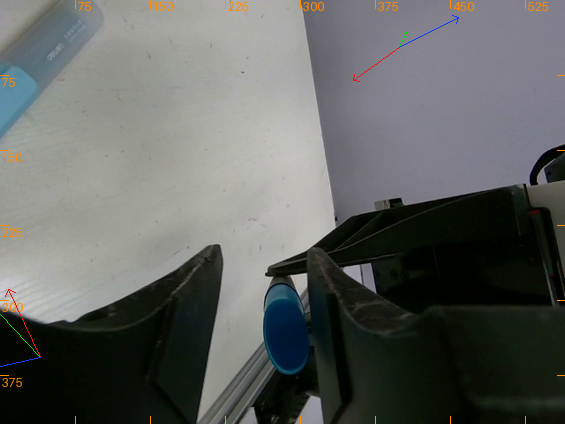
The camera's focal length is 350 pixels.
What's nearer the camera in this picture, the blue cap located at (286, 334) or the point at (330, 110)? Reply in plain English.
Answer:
It's the blue cap located at (286, 334).
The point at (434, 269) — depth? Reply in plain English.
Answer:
Estimated at 18.7 cm.
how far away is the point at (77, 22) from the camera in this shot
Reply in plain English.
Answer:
Maybe 20.9 cm.
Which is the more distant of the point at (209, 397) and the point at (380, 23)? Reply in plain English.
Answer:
The point at (380, 23) is deeper.
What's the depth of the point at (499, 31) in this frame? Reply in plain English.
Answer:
I'd estimate 46.9 cm.
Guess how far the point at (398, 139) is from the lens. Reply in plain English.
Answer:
58.1 cm or so.
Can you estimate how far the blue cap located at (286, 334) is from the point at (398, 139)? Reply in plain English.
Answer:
Roughly 52.4 cm.
